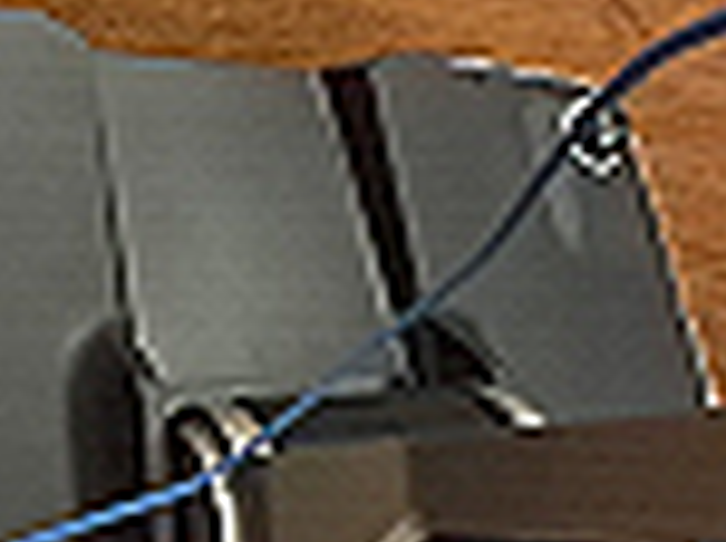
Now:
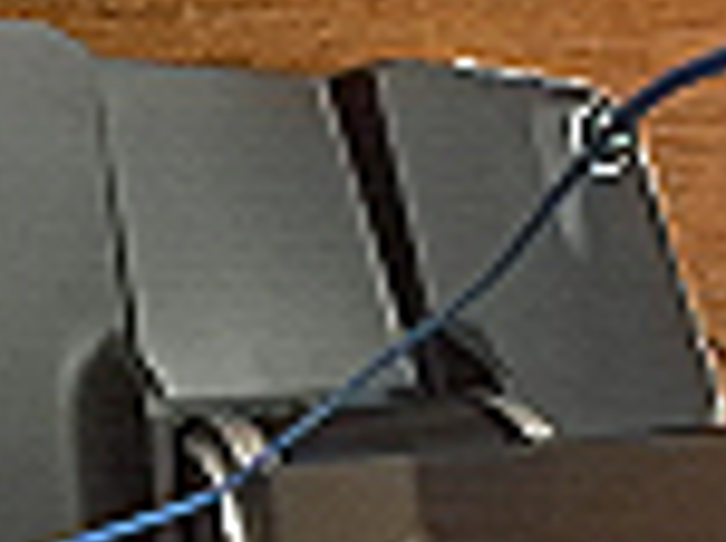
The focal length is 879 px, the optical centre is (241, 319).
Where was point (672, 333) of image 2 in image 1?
[663, 324]
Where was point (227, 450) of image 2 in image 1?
[207, 416]
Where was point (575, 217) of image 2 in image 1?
[566, 208]
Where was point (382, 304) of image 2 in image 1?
[372, 287]
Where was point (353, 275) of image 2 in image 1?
[345, 265]
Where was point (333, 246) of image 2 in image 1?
[326, 236]
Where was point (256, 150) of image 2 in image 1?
[250, 132]
